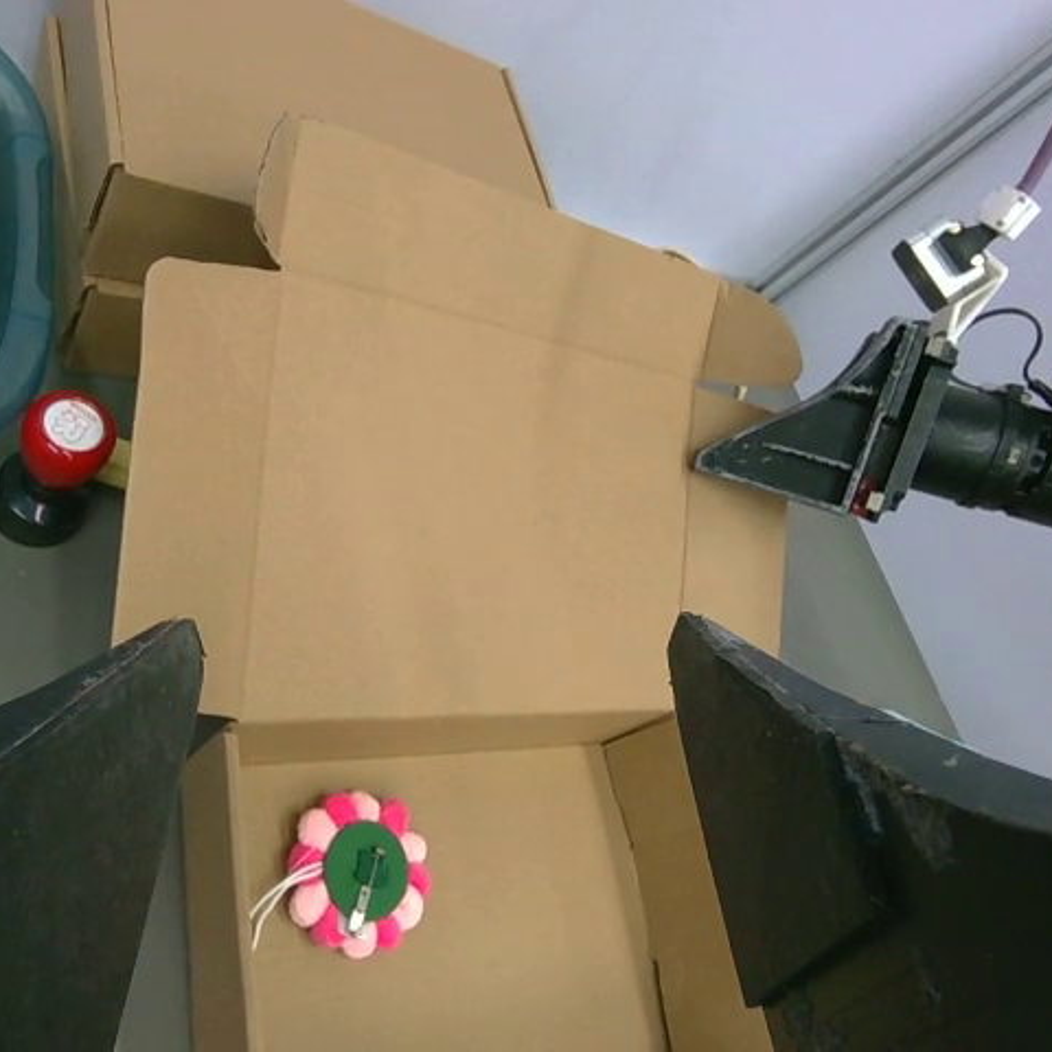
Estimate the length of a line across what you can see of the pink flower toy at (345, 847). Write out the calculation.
True size ≈ 6.6 cm
Endpoints: (334, 948), (352, 791)
Size in the image = √((352 − 334)² + (948 − 791)²) = 158 px
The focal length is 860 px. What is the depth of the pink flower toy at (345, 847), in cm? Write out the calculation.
Depth = focal length × true size ÷ size in the image = 860 × 6.6 ÷ 158 = 35.9 cm
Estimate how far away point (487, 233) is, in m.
0.39
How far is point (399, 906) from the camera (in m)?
0.39
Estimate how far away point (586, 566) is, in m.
0.43
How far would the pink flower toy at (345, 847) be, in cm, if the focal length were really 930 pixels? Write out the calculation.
Depth = focal length × true size ÷ size in the image = 930 × 6.6 ÷ 158 = 38.8 cm
